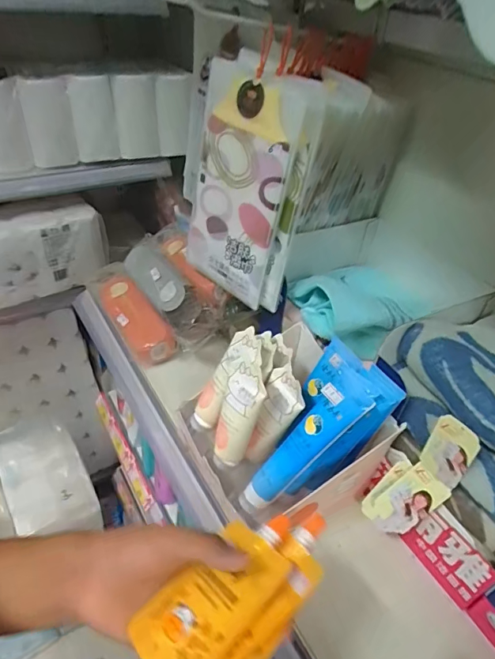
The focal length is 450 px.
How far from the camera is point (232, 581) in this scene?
1.030 ft

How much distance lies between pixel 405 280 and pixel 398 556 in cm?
42.1

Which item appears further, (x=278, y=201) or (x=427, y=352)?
(x=278, y=201)

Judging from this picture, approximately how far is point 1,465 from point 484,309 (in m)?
1.053

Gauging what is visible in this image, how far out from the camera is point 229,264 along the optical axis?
1.904 ft

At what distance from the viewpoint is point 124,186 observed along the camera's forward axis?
39.89 inches

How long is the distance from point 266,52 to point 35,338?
3.131 ft

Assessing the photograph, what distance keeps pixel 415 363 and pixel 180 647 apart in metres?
0.305

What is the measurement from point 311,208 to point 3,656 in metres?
1.406

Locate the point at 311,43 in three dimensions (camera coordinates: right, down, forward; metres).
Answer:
(0.069, -0.310, 0.483)

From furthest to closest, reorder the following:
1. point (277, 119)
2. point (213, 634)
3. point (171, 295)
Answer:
point (171, 295)
point (277, 119)
point (213, 634)

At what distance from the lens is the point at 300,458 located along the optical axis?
41.7 centimetres

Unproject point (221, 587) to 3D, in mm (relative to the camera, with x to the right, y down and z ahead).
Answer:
(-19, 182, 315)

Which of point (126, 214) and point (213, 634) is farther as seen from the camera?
point (126, 214)

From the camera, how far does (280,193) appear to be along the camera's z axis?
491mm

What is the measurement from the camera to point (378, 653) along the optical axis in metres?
0.399

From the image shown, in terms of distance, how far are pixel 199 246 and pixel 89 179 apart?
0.483 m

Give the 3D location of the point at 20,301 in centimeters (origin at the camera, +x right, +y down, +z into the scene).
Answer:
(-49.3, -6.1, 97.1)

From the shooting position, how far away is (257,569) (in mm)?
318

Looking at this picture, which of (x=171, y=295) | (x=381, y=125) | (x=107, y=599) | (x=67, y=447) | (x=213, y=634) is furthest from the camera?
(x=67, y=447)

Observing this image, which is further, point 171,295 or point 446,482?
point 171,295

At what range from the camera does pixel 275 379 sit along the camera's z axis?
466 millimetres

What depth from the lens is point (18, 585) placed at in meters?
0.323
